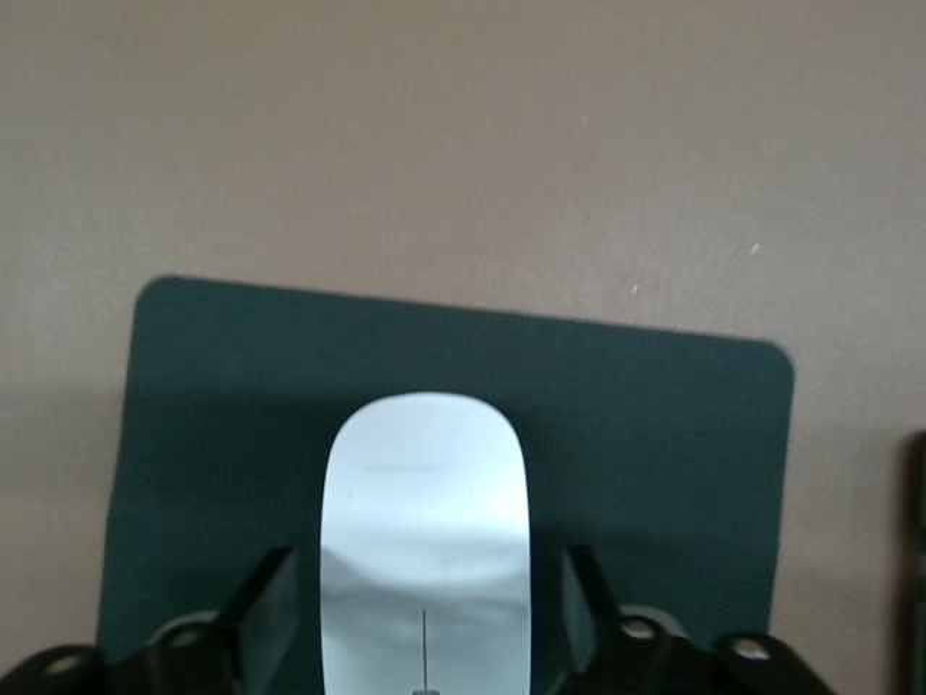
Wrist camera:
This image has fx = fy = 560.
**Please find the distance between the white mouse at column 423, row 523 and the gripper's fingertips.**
It's 0.8 in.

